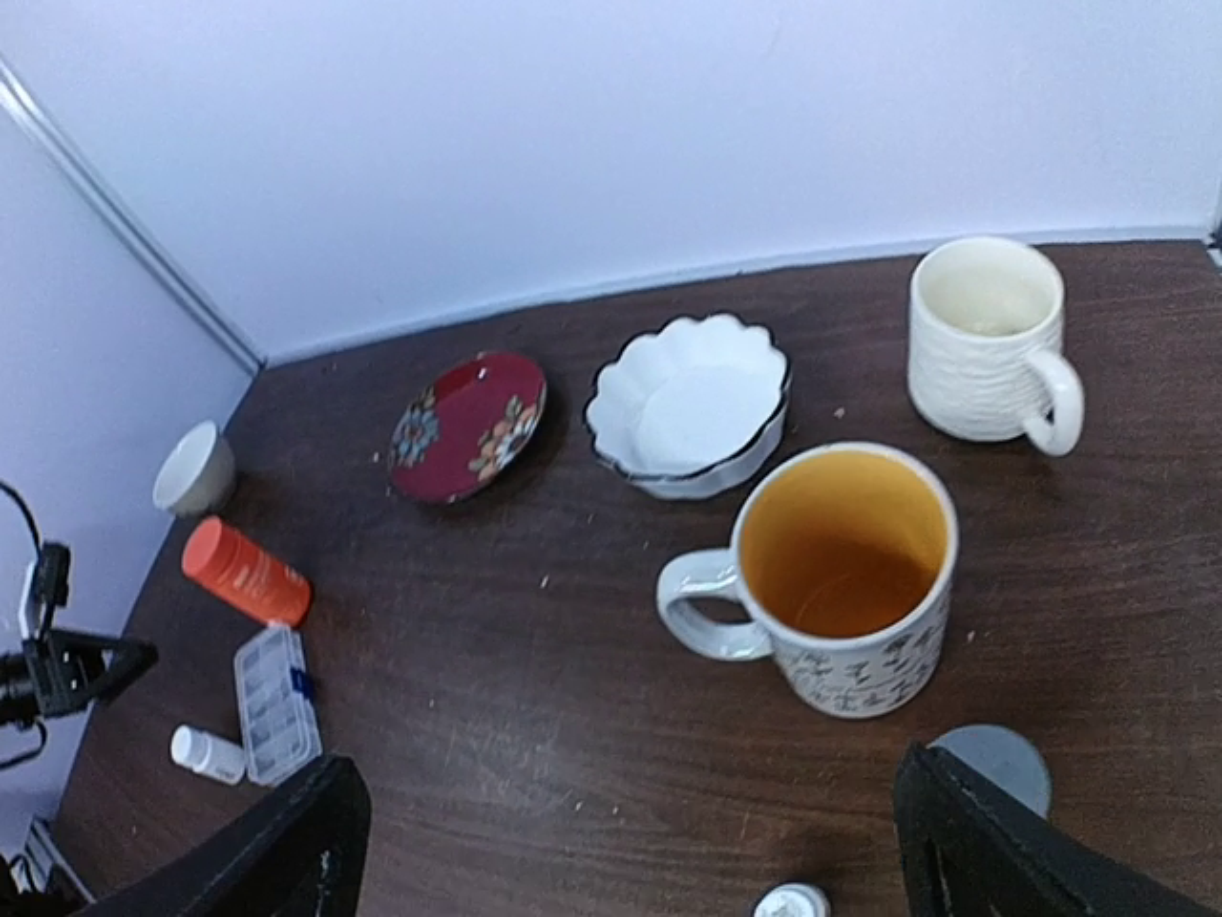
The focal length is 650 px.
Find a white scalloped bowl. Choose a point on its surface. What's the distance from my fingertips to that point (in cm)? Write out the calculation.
Where the fingertips would meet: pixel (630, 800), depth ≈ 9.2 cm
White scalloped bowl: pixel (684, 415), depth ≈ 44.9 cm
Ahead = object depth − fingertip depth = 44.9 − 9.2 = 35.7 cm
Right of the fingertips ≈ 4.3 cm
Down from the fingertips ≈ -8.1 cm
Distance = √(ahead² + right² + down²) = √(35.7² + 4.3² + (-8.1)²) = 36.9 cm
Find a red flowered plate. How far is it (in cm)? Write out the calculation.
Location: (468, 425)
Edges: (403, 490), (531, 362)
Size in the image = √((531 − 403)² + (490 − 362)²) = 181 px
Physical size ≈ 15.1 cm
Depth = focal length × physical size ÷ size in the image = 650 × 15.1 ÷ 181 = 54.2 cm
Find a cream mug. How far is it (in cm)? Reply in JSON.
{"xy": [990, 373], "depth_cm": 31.1}
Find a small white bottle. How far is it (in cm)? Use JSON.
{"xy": [197, 749], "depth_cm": 38.3}
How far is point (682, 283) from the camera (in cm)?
55.7
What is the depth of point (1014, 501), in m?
0.326
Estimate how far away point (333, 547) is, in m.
0.530
